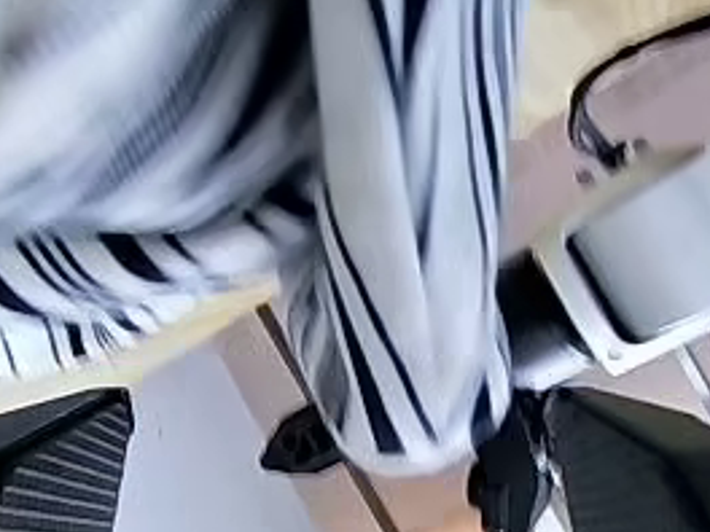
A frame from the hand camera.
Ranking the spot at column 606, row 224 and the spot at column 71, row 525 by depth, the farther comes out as the spot at column 606, row 224.
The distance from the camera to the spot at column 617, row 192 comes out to 292 millimetres.
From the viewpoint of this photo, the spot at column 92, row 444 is 90 millimetres away.
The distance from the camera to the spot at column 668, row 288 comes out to 274 millimetres.
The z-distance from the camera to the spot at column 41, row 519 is 76 millimetres.
